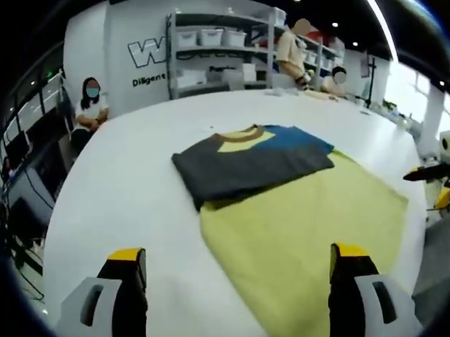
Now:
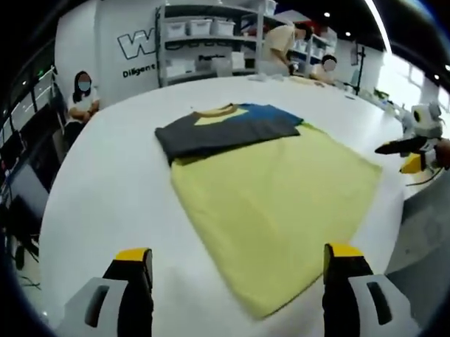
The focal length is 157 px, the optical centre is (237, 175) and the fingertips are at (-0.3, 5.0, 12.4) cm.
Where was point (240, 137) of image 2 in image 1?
[275, 173]
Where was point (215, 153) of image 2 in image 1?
[251, 194]
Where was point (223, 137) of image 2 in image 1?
[255, 172]
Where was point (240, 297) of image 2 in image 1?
out of view
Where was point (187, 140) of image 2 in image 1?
[215, 176]
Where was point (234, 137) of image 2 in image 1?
[269, 173]
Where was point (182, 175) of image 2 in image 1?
[215, 225]
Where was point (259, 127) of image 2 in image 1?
[292, 158]
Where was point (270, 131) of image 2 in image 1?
[305, 164]
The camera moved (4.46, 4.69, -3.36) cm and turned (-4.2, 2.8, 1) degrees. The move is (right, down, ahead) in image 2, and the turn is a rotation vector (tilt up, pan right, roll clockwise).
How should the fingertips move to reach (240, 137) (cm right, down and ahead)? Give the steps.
In image 1: (275, 173)
Lens distortion: small
Without the rotation = (275, 173) rotated by (4.2, -2.8, -1) degrees = (267, 161)
Shift in x = 267 - 240 = 27 px
Pixels from centre = 267 - 237 = 30 px
Depth = (focal length × move right - pixels from centre × move ahead) / shift = (157 × 4.46 - 30 × (-3.36)) / 27 = (700.22 - (-100.8)) / 27 = 801.02 / 27 = 29.7 cm
Right of the camera ≈ 0.6 cm
Down from the camera ≈ -7.4 cm
From the fingertips = (right, down, depth) - fingertips = (0.6, -7.4, 29.7) - (-0.3, 5.0, 12.4) = (0.9, -12.4, 17.3) cm
Would closing now pinch that exact spot? no
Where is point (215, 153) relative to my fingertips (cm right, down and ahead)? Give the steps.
In image 1: (251, 194)
Lens distortion: small
Without the rotation = (251, 194) rotated by (4.2, -2.8, -1) degrees = (243, 182)
Shift in y = 182 - 153 = 29 px
Pixels from centre = 182 - 175 = 7 px
Depth = (focal length × move down - pixels from centre × move ahead) / shift = (157 × 4.69 - 7 × (-3.36)) / 29 = (736.33 - (-23.52)) / 29 = 759.85 / 29 = 26.2 cm
Right of the camera ≈ -3.7 cm
Down from the camera ≈ -3.9 cm
From the fingertips = (right, down, depth) - fingertips = (-3.7, -3.9, 26.2) - (-0.3, 5.0, 12.4) = (-3.4, -8.9, 13.8) cm
Would closing now pinch that exact spot? no
